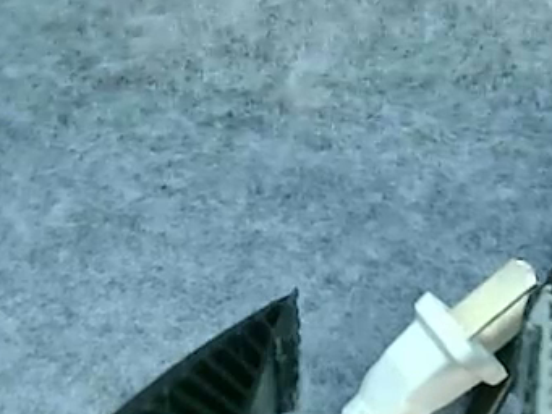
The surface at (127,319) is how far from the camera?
The depth is 158 mm.
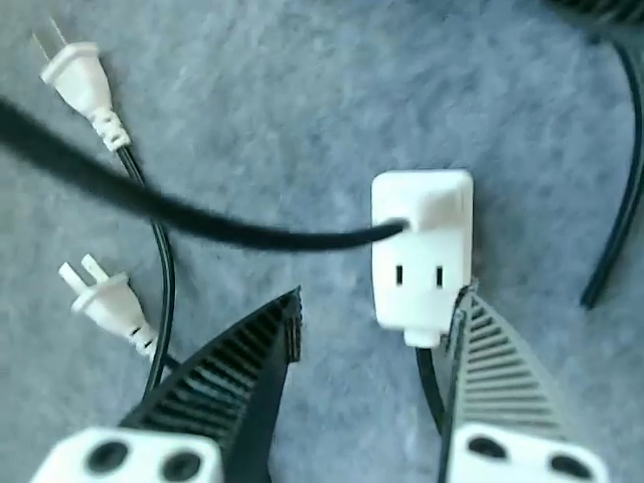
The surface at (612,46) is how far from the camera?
The depth is 139 mm.
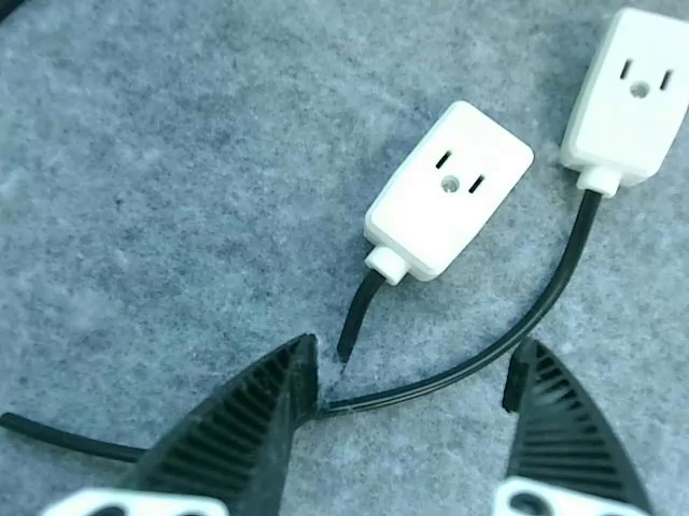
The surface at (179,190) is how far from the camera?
The depth is 154 mm.
